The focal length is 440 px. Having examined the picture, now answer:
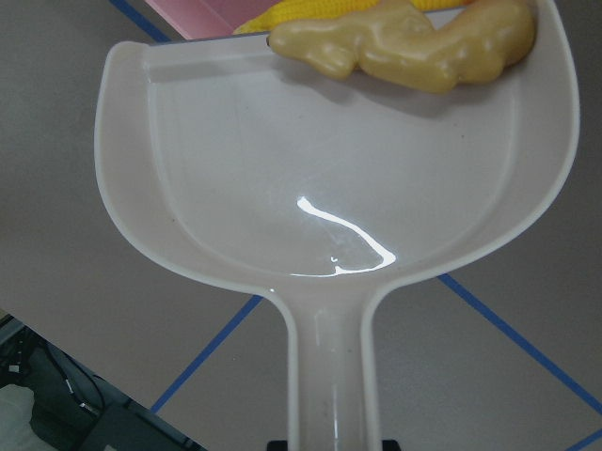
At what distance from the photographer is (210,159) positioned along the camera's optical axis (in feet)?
0.75

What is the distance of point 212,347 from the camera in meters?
0.52

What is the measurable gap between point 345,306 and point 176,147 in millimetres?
129

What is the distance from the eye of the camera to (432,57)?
0.21 meters

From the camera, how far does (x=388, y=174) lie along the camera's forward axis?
0.22 m

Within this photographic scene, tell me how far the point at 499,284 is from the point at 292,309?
1.103 feet

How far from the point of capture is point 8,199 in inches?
18.77

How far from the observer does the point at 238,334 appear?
0.51 metres

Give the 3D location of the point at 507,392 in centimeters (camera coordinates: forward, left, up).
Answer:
(48.3, -22.8, -18.2)

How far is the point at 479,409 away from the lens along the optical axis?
497 millimetres

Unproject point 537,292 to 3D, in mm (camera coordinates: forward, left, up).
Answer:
(437, -236, -65)

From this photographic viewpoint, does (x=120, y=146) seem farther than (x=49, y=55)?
No

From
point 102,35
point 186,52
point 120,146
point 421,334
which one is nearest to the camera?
point 120,146

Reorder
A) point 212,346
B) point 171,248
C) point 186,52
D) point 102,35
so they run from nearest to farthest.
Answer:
1. point 171,248
2. point 186,52
3. point 102,35
4. point 212,346

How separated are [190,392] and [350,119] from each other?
1.451ft

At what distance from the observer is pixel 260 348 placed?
508 millimetres

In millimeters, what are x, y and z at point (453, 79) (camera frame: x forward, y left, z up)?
(212, -74, 72)

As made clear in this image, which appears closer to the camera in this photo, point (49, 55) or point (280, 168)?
point (280, 168)

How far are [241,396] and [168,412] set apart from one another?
10.4cm

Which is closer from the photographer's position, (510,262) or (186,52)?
(186,52)

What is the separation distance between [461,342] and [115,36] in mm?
459

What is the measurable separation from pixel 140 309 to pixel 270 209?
354mm

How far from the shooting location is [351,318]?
16.6cm
